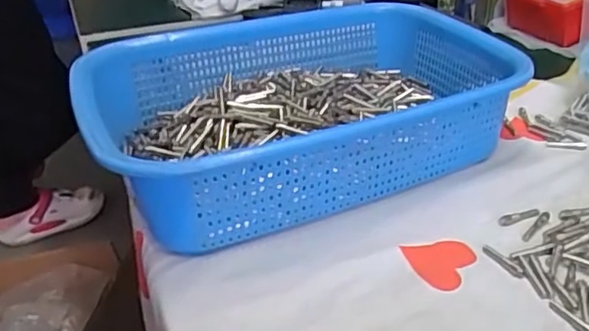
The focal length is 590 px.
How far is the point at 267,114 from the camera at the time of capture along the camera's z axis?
43.9 cm

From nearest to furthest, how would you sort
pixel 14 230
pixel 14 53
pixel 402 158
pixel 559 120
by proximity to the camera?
1. pixel 402 158
2. pixel 559 120
3. pixel 14 53
4. pixel 14 230

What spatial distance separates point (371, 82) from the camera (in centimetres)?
50.9

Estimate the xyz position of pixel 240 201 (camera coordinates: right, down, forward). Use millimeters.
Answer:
(-28, 19, 341)

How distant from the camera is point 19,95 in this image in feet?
4.148

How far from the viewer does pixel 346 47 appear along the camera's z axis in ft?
1.747

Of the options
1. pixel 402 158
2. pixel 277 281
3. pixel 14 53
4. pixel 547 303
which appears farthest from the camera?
pixel 14 53

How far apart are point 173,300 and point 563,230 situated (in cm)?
22.4

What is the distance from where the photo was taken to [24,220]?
1.667 meters

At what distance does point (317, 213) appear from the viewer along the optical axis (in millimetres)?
369

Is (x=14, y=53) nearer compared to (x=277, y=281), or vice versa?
(x=277, y=281)

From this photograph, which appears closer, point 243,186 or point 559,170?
point 243,186

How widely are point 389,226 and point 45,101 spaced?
1046 mm

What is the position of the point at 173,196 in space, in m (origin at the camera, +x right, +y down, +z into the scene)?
(-0.061, 0.015, 0.331)

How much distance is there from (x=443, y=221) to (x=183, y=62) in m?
0.239

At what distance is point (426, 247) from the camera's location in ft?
1.132

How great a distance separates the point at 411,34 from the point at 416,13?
19 millimetres

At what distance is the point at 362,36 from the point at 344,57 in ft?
0.084

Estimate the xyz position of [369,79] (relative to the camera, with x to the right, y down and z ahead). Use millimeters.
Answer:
(66, -75, 515)

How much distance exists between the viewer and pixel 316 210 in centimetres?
36.7

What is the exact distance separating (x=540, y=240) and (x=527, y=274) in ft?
0.109

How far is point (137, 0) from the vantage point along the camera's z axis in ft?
4.204

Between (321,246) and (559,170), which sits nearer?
(321,246)
